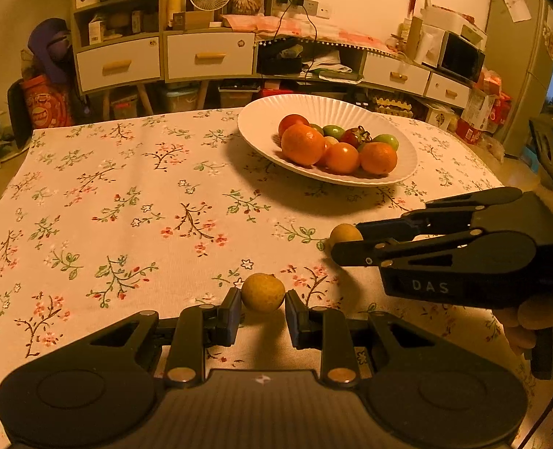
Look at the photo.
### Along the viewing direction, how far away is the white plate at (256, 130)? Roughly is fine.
0.25 m

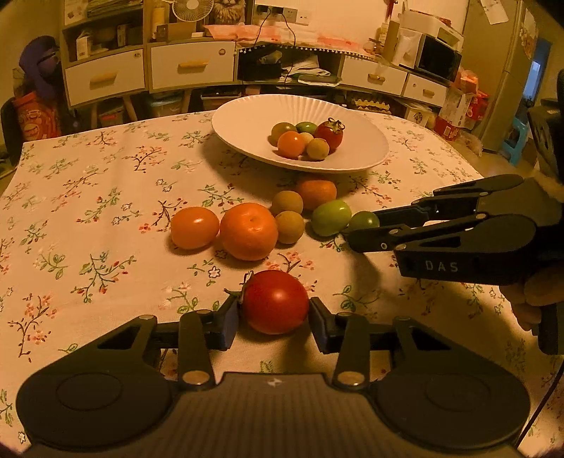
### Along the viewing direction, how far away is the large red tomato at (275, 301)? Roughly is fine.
0.12 m

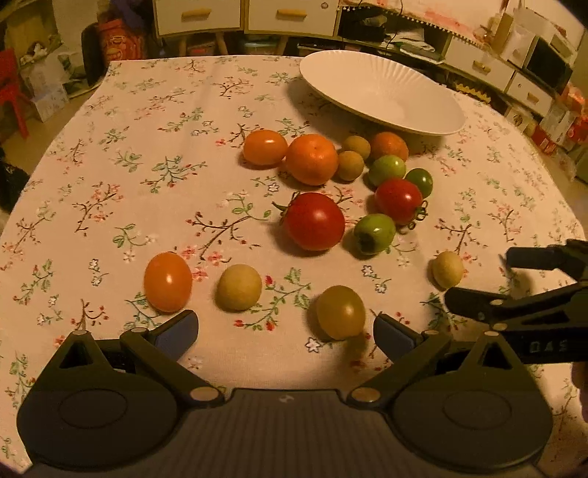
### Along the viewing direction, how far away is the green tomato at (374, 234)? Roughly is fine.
0.15 m

